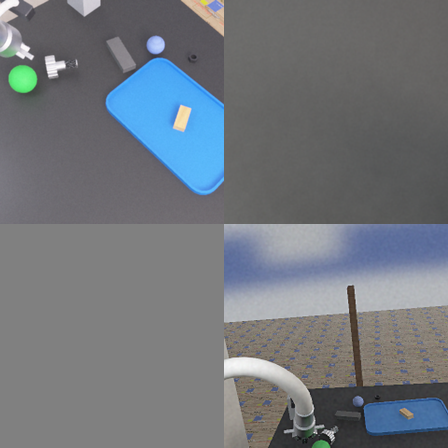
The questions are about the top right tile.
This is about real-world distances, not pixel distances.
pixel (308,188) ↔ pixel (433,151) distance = 3.1 centimeters
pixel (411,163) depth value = 15.0 centimeters
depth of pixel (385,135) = 15.1 centimeters
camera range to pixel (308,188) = 14.8 centimeters
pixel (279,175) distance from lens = 14.8 centimeters
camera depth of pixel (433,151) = 15.0 centimeters
